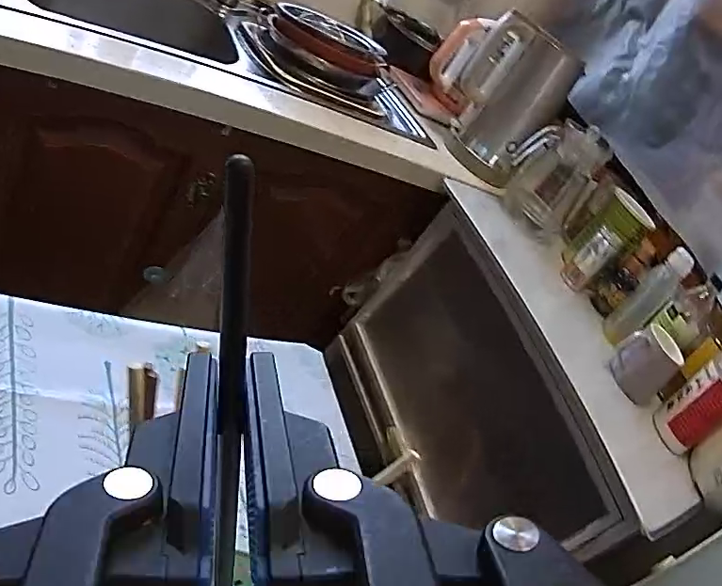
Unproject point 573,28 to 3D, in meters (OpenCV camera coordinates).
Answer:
(0.504, -0.555, 1.137)

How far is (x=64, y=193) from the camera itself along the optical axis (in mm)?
726

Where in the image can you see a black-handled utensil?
(236,266)

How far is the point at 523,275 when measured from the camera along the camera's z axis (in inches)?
34.20

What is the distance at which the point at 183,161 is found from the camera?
0.768m

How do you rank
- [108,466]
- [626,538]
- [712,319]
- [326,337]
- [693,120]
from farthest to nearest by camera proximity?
[326,337] > [693,120] > [712,319] > [626,538] > [108,466]

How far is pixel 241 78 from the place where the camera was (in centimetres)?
78.9

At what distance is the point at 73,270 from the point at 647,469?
900 millimetres

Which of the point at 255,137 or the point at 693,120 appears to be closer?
the point at 255,137

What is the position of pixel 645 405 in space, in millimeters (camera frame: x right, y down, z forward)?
(451, 181, 817)

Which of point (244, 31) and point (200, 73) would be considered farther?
point (244, 31)

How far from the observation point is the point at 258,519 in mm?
78

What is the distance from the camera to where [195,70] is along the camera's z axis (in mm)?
723

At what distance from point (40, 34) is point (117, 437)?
1.626 ft

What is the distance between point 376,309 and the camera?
1.084 metres

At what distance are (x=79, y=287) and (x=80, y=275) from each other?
0.031 meters

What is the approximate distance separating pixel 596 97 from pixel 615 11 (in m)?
0.205

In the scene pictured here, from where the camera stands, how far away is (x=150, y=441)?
8.9cm
